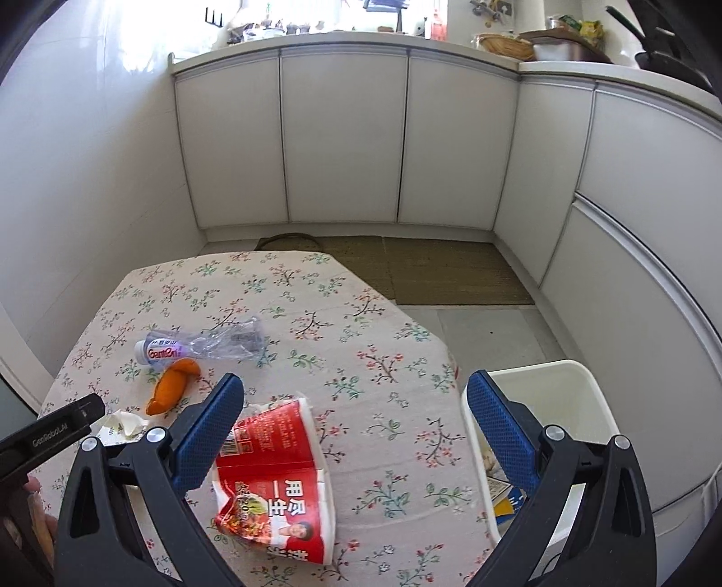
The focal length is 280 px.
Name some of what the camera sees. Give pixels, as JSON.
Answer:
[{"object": "countertop", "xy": [564, 68]}, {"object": "basket", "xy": [506, 45]}]

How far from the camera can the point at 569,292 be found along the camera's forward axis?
0.578 meters

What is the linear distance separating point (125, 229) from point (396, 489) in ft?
2.801

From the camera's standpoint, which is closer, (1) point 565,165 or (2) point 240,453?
(2) point 240,453

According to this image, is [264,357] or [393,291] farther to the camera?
[393,291]

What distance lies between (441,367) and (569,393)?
225mm

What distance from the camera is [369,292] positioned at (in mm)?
424

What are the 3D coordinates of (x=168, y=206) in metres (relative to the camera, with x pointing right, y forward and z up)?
(-0.647, 0.767, 0.320)

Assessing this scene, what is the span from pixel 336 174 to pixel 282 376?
77.3cm

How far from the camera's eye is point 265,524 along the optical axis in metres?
0.146

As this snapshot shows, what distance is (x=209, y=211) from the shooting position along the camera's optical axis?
950 millimetres

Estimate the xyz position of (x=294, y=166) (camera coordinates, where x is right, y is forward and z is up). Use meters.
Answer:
(-0.205, 0.855, 0.448)

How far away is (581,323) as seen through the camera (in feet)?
1.719

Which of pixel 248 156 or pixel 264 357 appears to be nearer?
pixel 264 357

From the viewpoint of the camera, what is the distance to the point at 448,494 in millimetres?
197

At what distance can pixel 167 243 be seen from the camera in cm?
78.5

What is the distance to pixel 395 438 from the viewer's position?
0.806 ft

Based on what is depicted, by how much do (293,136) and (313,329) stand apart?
2.388 feet
